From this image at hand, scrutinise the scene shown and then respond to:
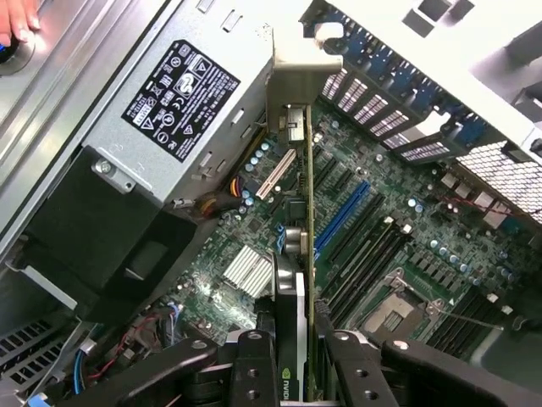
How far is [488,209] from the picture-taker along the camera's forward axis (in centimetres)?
32.5

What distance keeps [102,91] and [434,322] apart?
37.8 cm

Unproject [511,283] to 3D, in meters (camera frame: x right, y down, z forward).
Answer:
(0.262, 0.082, 0.356)

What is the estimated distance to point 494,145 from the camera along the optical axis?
0.25 meters

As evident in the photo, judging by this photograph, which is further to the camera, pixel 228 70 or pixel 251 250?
pixel 251 250

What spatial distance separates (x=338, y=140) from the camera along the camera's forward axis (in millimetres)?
355

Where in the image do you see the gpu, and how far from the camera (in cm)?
(306, 246), 13.6 cm

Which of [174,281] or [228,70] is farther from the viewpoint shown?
[174,281]

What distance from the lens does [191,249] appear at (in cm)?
28.9

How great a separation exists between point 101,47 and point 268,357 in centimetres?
42.0

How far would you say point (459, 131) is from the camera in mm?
244

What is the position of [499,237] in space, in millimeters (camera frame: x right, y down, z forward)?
(247, 32, 355)

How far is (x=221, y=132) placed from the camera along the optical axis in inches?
9.06

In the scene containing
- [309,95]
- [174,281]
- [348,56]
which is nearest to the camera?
[309,95]

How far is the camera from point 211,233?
1.170ft

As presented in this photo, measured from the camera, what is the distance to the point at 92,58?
385mm

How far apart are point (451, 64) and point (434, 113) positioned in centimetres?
4.7

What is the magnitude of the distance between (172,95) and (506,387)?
0.701 feet
